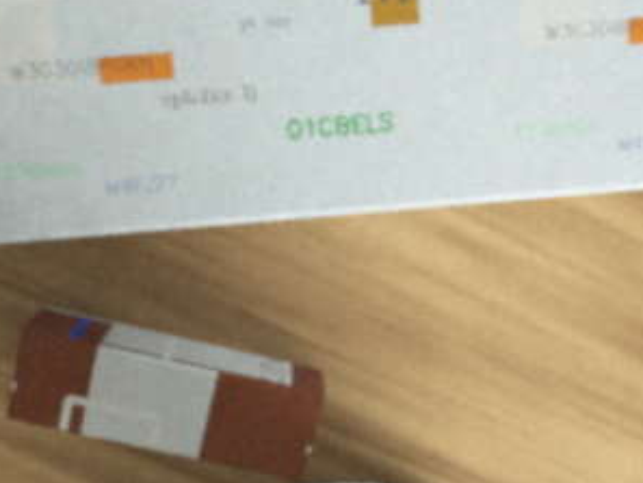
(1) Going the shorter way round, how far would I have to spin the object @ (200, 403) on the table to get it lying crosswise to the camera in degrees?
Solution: 15
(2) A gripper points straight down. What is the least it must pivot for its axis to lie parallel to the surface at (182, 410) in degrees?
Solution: 90
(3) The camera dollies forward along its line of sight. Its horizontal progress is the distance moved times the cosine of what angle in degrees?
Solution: 79
